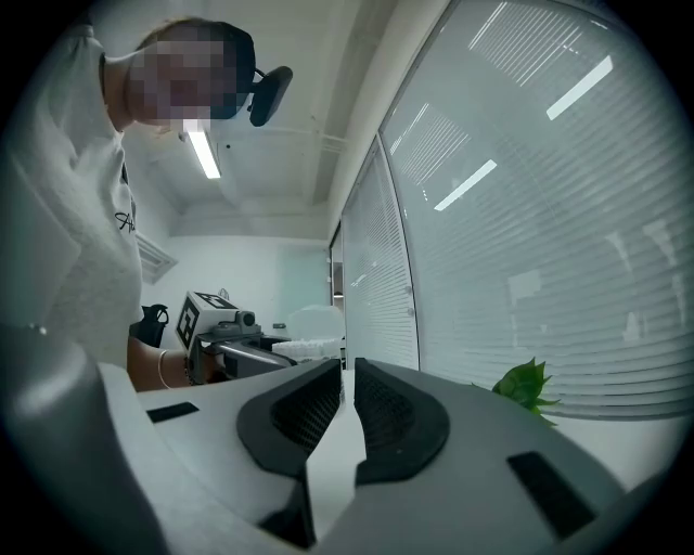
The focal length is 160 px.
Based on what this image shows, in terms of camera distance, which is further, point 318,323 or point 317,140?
point 317,140

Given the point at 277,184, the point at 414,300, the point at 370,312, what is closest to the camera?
the point at 414,300

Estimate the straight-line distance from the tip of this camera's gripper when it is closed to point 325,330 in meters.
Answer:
0.071

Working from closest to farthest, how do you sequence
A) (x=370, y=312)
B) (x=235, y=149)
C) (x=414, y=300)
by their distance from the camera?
(x=414, y=300), (x=370, y=312), (x=235, y=149)

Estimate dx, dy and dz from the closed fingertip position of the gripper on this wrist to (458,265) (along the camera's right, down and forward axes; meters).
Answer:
(0.350, -0.101, 0.360)

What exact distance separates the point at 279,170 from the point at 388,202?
2355 millimetres

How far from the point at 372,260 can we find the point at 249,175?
264.7 centimetres

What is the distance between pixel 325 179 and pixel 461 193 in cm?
271.4

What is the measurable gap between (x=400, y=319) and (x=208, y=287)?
106.03 inches

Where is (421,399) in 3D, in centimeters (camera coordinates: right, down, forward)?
(3.3, 5.5, 6.3)

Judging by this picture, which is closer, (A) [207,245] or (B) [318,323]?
(B) [318,323]

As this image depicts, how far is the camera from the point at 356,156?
1368mm

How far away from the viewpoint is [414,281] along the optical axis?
668 millimetres

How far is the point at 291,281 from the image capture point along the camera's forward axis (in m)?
2.409

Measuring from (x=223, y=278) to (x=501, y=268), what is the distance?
2.922 m

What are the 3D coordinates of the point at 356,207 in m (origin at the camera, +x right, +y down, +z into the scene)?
(0.057, -0.677, 1.455)

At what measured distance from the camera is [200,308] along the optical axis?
0.145m

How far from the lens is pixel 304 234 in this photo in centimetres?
269.0

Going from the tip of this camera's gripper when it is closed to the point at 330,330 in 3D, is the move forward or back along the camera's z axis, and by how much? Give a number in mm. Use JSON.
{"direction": "forward", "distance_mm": 68}

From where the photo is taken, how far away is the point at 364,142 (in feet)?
3.818

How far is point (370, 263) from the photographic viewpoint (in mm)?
1113

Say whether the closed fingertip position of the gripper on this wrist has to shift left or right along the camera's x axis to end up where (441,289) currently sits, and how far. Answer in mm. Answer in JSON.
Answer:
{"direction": "right", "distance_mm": 328}

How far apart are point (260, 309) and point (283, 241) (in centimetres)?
114.6

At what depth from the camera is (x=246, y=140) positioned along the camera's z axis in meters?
1.613

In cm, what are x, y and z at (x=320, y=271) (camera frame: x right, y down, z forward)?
(-47.2, -13.7, 258.2)

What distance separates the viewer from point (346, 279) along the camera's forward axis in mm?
1665

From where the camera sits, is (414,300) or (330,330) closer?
(330,330)
